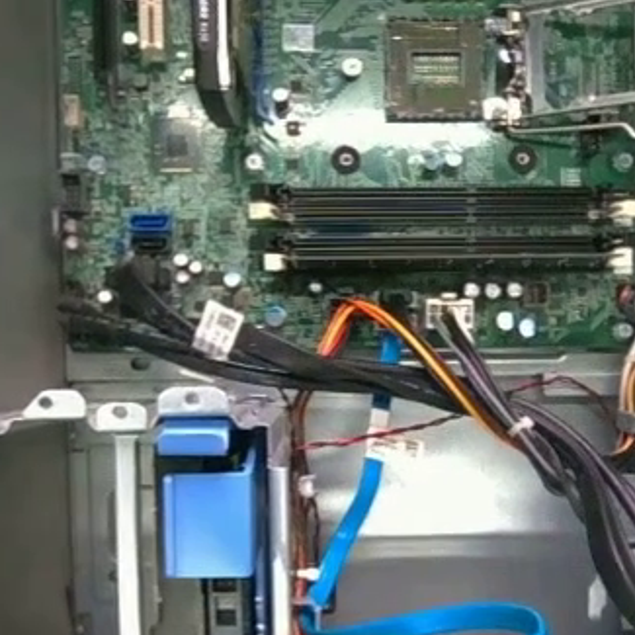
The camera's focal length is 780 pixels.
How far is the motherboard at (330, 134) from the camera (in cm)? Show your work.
Physical span ≈ 24.2 cm
Opposite edges: (64, 132), (632, 137)
Span in the image = √((632 - 64)² + (137 - 132)²) = 568 px
Depth = focal length · physical span / span in the image = 780 · 24.2 / 568 = 33.2 cm
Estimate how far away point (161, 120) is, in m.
0.33
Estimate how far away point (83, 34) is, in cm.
32.4
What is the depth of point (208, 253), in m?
0.33
